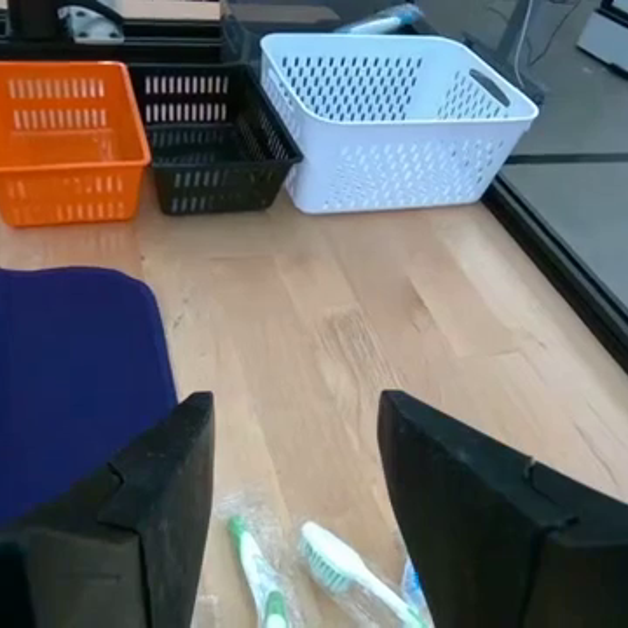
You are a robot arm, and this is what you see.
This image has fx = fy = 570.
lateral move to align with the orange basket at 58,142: 164 mm to the left
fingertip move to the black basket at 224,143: 26 mm to the left, 23 mm up and 434 mm forward
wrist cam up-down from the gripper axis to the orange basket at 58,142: 27 mm up
